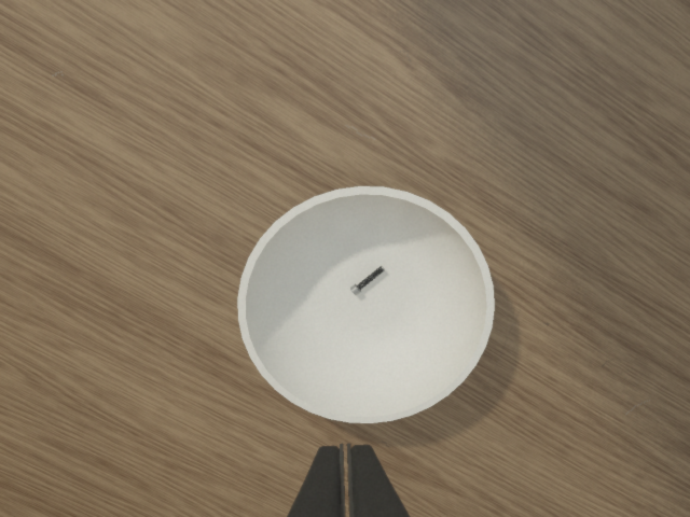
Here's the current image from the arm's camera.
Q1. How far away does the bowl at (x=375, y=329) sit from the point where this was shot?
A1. ~25.8 cm

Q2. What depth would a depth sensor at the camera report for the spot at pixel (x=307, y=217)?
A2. ~22.8 cm

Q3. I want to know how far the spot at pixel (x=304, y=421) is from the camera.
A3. ~27.8 cm

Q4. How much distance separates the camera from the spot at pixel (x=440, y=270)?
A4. ~24.5 cm

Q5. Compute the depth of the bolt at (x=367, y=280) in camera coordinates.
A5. ~24.7 cm

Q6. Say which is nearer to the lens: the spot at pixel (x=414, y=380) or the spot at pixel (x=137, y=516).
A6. the spot at pixel (x=414, y=380)

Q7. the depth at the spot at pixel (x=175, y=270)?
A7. ~25.4 cm

